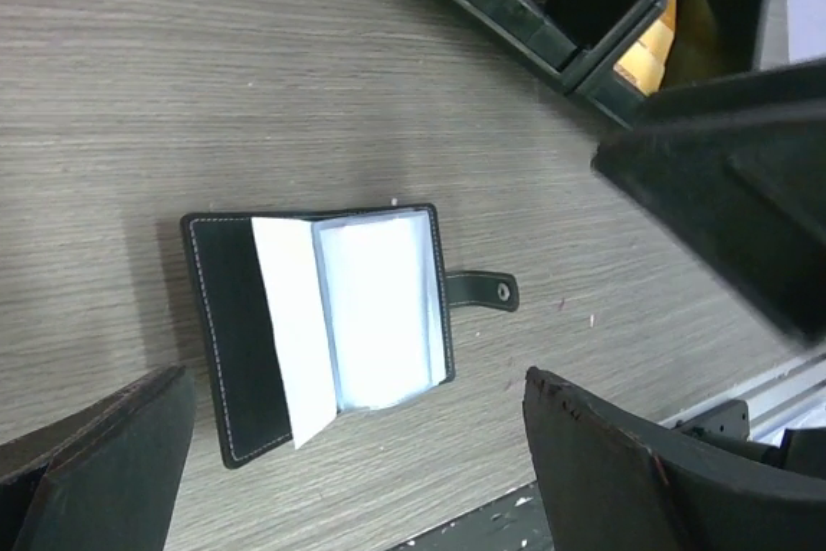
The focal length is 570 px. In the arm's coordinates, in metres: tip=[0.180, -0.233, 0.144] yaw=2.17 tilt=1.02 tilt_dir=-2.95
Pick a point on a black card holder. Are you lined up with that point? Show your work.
Black card holder: at (246, 383)
Spot straight below the gripper: (234, 364)
Gap right in the picture ≈ 0.005 m
Gap up in the picture ≈ -0.008 m
Picture right, in the arm's axes = (cos(yaw), sin(yaw)) = (cos(2.17), sin(2.17)) = (-0.564, 0.826)
Picture up, in the arm's axes = (-sin(yaw), cos(yaw)) = (-0.826, -0.564)
Move = gap right · picture right + gap up · picture up = 0.005 · (-0.564, 0.826) + (-0.008) · (-0.826, -0.564) = (0.004, 0.009) m
Goal = tip + move = (0.180, -0.233) + (0.004, 0.009) = (0.184, -0.224) m
Distance to move = √(0.004² + 0.009²) = 0.010 m
Lined up (within 0.02 m)? 0.010 < 0.02, so yes
